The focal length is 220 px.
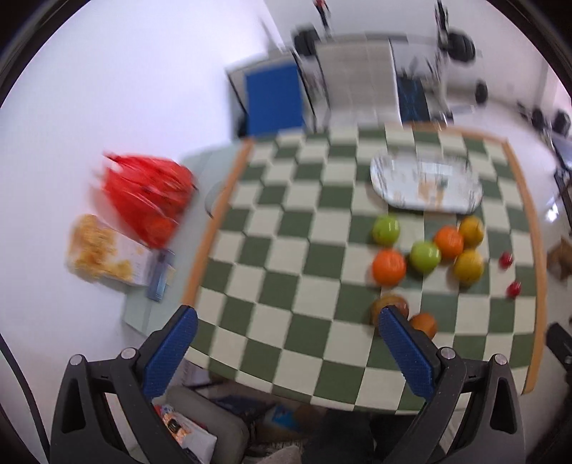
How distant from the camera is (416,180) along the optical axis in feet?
1.369

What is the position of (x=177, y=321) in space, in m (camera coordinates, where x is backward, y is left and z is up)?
(-0.090, 0.053, -0.038)

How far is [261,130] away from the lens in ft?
3.357

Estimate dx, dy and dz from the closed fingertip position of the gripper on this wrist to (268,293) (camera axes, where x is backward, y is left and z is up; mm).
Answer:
(-303, 40, -71)

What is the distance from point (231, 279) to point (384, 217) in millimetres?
346

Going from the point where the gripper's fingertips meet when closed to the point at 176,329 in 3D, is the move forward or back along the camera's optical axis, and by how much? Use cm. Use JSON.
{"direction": "back", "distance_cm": 4.5}

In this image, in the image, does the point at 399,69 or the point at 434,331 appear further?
the point at 399,69

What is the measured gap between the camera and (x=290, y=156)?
0.573 meters

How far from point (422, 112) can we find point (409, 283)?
153.9 cm

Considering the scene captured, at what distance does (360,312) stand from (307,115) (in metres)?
1.128

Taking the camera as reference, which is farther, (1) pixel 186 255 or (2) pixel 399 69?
(2) pixel 399 69

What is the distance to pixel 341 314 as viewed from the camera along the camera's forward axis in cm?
37.2

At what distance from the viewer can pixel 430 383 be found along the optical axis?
0.185 feet

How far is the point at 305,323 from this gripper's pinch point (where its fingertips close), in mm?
284

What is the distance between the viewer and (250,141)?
663 millimetres

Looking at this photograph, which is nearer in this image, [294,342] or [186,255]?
[294,342]

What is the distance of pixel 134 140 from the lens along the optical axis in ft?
1.876

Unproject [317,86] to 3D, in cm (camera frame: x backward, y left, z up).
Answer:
(-166.0, -27.2, 144.5)

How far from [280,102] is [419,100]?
117.8 centimetres

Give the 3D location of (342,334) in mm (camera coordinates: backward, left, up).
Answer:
(-356, -97, -166)

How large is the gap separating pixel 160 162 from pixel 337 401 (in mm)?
769

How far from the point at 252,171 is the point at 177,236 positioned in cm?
29.4

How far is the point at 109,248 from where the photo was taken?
47.2 centimetres

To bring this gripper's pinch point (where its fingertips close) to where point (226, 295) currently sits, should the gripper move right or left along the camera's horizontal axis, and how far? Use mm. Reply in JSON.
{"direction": "left", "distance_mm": 136}

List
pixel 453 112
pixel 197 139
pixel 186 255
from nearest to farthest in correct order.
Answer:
pixel 186 255, pixel 197 139, pixel 453 112

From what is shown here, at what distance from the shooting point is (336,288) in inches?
15.52

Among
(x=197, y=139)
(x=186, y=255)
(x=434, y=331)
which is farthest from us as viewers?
(x=197, y=139)
